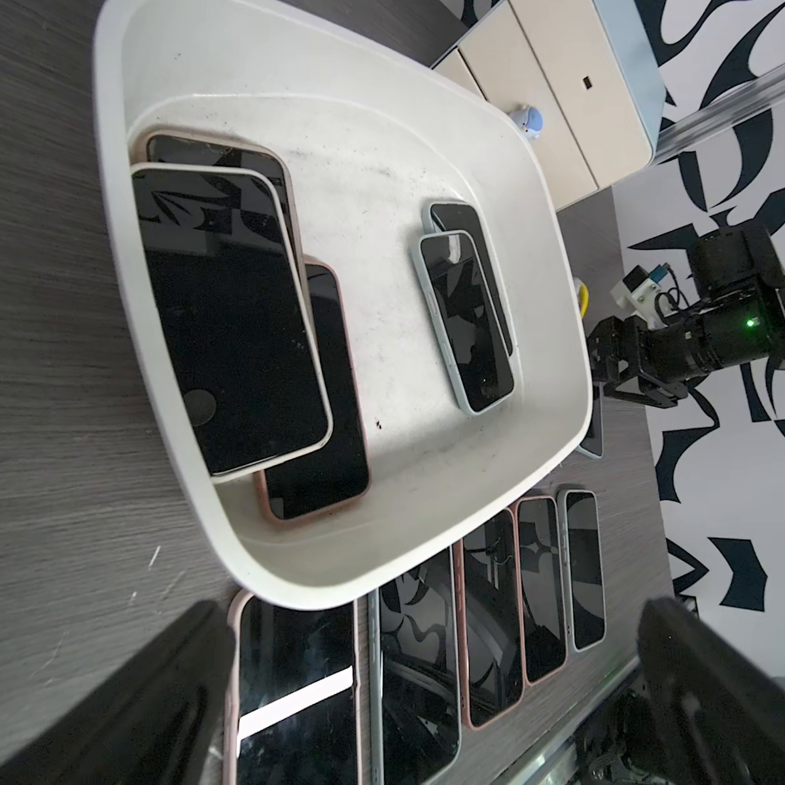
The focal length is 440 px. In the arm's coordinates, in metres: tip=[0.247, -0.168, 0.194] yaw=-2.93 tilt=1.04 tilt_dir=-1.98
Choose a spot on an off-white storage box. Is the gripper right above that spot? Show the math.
Off-white storage box: pixel (113, 101)
Where the gripper would land: (233, 585)
Offset right in the image ≈ -0.069 m
Offset up in the image ≈ 0.162 m
Image right, in the arm's axes = (cos(yaw), sin(yaw)) = (cos(-2.93), sin(-2.93)) = (-0.978, -0.210)
Image up, in the arm's axes = (-sin(yaw), cos(yaw)) = (0.210, -0.978)
Move = offset right × image right + offset up × image up = -0.069 × (-0.978, -0.210) + 0.162 × (0.210, -0.978) = (0.102, -0.144) m
New position = tip + move = (0.247, -0.168) + (0.102, -0.144) = (0.349, -0.312) m
Length of the move = √(0.102² + (-0.144)²) = 0.176 m
Lined up (within 0.02 m)? 0.176 ≥ 0.02, so no
